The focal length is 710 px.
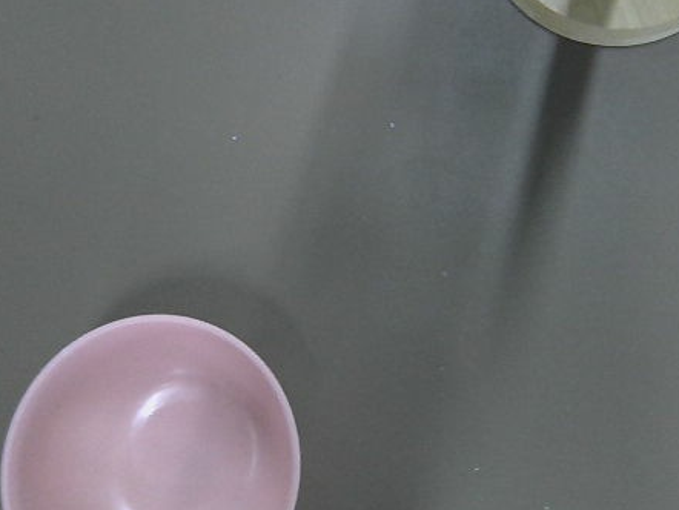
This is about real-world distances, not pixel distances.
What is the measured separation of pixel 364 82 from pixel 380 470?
216 millimetres

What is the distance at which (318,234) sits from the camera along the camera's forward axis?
39.3cm

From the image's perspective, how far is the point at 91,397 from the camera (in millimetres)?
347

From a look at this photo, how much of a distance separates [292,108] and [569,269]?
18.1cm

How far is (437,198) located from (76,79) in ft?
0.71

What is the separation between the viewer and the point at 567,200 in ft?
1.29

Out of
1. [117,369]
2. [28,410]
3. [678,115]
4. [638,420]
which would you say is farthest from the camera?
[678,115]

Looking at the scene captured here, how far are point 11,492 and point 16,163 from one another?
0.18 meters

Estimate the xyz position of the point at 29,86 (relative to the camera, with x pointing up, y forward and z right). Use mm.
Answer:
(96, 409, -175)

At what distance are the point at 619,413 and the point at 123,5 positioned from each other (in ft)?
1.19

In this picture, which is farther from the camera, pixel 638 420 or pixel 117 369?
pixel 638 420

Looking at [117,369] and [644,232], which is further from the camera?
[644,232]

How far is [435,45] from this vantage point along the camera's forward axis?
413 millimetres

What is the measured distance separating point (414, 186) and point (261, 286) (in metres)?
0.10

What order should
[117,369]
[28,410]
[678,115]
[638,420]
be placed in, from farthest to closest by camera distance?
[678,115], [638,420], [117,369], [28,410]

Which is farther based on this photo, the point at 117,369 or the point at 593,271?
the point at 593,271

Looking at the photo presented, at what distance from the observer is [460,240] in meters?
0.39

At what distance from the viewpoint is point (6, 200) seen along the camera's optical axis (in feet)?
1.30

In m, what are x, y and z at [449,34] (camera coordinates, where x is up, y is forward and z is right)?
(0.131, 0.414, 0.065)

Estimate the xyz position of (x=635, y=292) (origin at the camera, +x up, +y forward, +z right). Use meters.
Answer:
(-0.021, 0.385, 0.164)

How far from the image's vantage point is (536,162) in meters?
0.40

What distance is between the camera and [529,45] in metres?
0.41

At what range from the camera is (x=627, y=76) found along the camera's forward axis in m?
0.41
